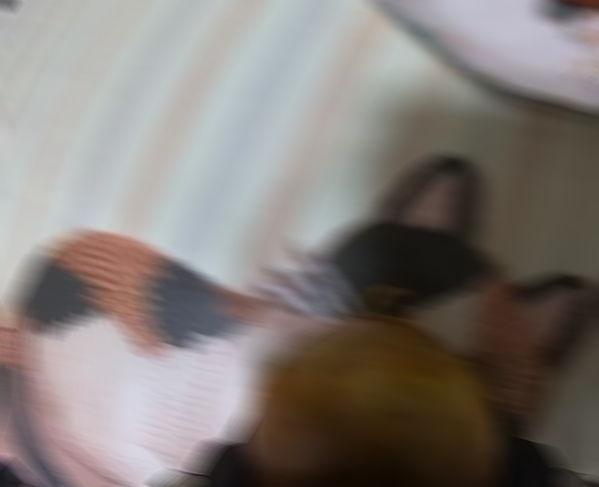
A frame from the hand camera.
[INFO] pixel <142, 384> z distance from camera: 0.149 metres.
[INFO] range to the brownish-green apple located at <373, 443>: 0.064 metres.
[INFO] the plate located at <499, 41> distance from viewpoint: 0.131 metres.
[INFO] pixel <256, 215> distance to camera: 0.148 metres.
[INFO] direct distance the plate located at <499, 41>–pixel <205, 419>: 0.197 metres.
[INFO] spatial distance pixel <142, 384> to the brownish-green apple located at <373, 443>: 0.120 metres.
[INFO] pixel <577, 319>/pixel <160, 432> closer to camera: Pixel <577, 319>.
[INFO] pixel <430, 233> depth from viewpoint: 0.134 metres.
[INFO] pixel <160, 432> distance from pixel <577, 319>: 0.179 metres.
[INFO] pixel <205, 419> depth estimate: 0.142 metres.
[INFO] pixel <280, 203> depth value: 0.147 metres.
